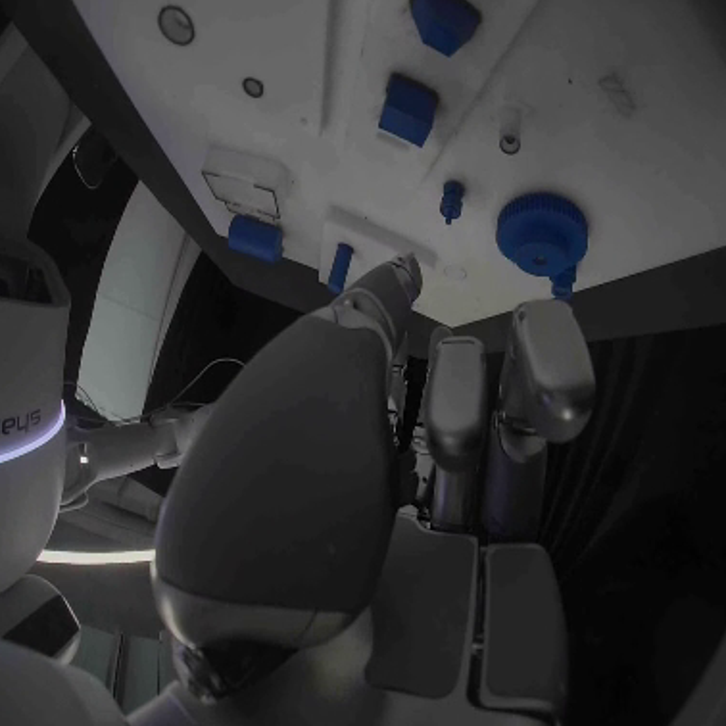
Is distance camera to the spot at (371, 116) smaller than 4 centimetres?
1: Yes
2: No
Answer: 2
Estimate the distance from the camera to the knob near (544, 237).
1: 5.7 centimetres
2: 12.4 centimetres
Answer: 2
Of the spot at (375, 85) and the spot at (294, 135), which one is farther from the camera?
1: the spot at (294, 135)
2: the spot at (375, 85)
Answer: 1
